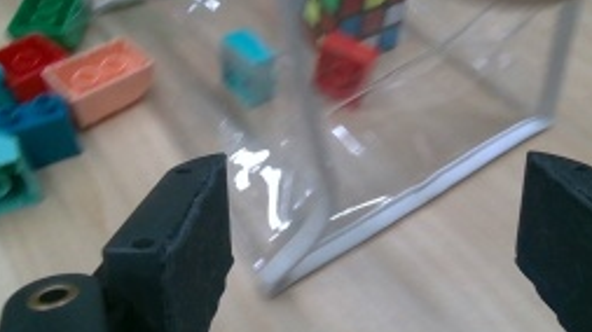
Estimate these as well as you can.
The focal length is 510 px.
| true width of the red brick | 1.2 inches |
| the red brick depth from viewpoint | 11.4 inches |
| the multicoloured puzzle cube distance from lens | 11.7 inches |
